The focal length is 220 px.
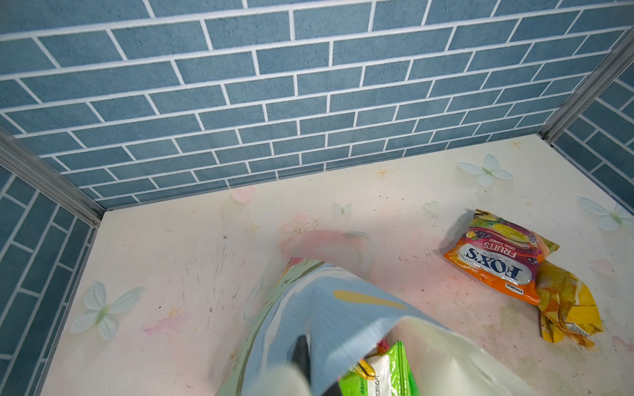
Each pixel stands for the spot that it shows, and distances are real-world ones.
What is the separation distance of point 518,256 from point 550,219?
20.5 centimetres

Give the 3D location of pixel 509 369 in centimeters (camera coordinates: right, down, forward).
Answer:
(30.0, 21.1, 32.9)

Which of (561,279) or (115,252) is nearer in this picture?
(561,279)

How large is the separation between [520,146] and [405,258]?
1.555ft

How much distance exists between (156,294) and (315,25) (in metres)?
0.502

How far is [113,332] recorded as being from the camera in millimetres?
373

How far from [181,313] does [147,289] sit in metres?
0.087

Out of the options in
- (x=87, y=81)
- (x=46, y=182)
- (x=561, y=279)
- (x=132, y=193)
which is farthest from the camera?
(x=132, y=193)

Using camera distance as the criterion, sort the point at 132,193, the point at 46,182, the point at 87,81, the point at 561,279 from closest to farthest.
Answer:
the point at 561,279, the point at 87,81, the point at 46,182, the point at 132,193

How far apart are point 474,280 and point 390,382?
1.030ft

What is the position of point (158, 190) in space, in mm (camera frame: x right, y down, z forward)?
(-359, -60, 531)

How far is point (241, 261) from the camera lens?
43.4 cm

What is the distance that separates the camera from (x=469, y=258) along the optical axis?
38.5 cm

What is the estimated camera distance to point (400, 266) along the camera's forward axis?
1.370 ft

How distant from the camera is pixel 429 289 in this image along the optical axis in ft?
1.289

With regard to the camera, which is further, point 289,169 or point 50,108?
point 289,169

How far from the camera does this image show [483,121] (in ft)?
1.861

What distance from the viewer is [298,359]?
67 mm

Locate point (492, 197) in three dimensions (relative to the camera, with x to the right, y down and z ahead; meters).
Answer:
(0.412, -0.040, 0.497)

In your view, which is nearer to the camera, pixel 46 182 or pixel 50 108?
pixel 50 108

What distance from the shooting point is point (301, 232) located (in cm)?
46.4

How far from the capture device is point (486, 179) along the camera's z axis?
526mm

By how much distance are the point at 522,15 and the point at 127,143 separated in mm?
745
